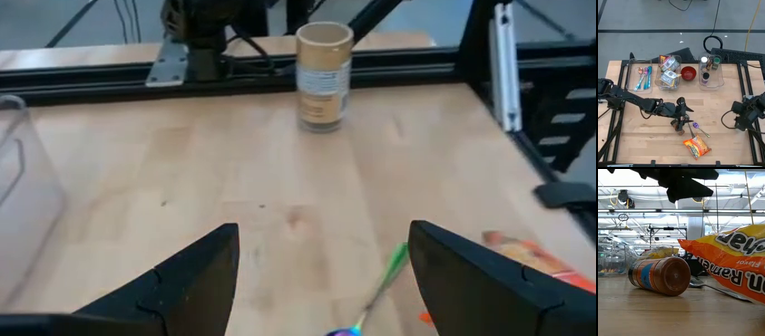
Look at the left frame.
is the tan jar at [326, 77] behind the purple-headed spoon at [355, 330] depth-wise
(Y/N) Y
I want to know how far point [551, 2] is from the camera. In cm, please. Estimated at 276.7 cm.
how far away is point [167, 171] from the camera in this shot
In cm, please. It's 38.8 cm away.
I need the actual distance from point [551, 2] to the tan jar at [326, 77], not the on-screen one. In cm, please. The distance is about 326.1 cm.
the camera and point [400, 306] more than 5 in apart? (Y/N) Y
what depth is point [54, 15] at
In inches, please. Approximately 111.7 in.
